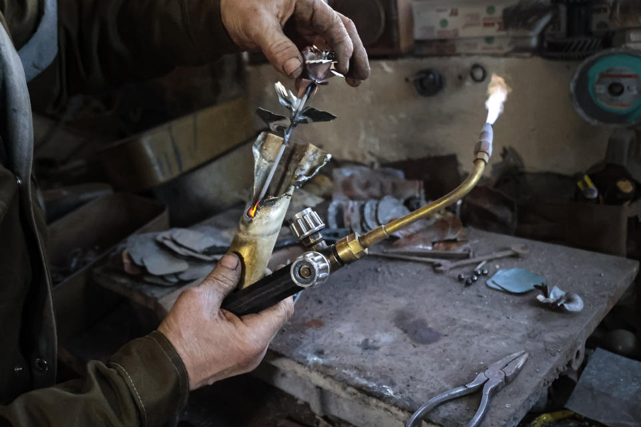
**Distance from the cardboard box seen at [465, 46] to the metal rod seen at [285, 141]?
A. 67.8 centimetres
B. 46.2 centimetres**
A.

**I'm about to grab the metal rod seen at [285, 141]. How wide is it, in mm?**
7 millimetres

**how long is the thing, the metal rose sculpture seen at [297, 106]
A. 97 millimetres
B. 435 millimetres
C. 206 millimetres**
C.

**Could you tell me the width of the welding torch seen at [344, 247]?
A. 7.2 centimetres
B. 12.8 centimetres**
A.

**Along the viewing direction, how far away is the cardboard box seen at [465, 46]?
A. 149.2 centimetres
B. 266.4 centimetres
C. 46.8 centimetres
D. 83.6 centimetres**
A.

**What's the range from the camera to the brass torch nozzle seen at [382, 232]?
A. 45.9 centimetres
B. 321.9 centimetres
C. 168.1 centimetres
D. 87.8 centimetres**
D.

